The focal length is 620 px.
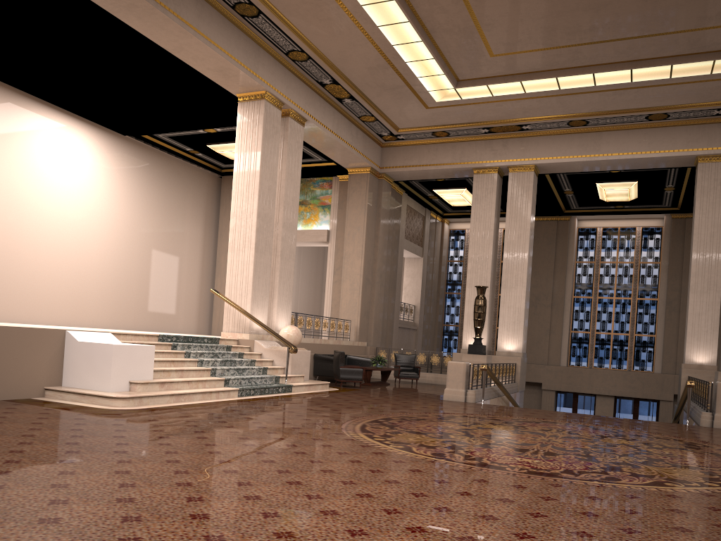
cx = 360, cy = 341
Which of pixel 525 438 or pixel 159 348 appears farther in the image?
pixel 159 348

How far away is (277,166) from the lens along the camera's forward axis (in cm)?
1405

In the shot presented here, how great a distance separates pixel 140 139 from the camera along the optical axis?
57.4 feet

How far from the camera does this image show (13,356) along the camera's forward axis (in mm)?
8209

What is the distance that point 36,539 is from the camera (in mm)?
3028

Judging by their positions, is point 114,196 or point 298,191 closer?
point 298,191

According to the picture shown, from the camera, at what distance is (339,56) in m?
13.7

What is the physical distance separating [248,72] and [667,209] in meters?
16.0

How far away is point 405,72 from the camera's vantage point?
14206mm

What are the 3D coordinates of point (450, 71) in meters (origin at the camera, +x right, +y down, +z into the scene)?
(2.07, -6.21, 14.27)

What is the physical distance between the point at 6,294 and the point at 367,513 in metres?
13.5

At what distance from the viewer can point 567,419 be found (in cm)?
1054

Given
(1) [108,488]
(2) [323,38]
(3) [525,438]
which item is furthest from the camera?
(2) [323,38]

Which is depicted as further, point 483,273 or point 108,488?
point 483,273

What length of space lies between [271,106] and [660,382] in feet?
53.1

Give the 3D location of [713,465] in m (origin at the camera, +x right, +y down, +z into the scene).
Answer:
(3.82, 1.34, 6.71)

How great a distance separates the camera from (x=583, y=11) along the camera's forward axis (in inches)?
451

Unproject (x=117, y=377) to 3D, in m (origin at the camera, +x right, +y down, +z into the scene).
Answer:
(-3.39, 0.50, 8.65)

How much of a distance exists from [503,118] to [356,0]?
657 cm

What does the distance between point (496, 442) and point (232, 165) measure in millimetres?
15590

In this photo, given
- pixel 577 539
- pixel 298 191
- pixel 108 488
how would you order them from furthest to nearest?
pixel 298 191 → pixel 108 488 → pixel 577 539

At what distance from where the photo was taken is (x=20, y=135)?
14388 mm

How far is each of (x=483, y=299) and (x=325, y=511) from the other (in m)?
13.3
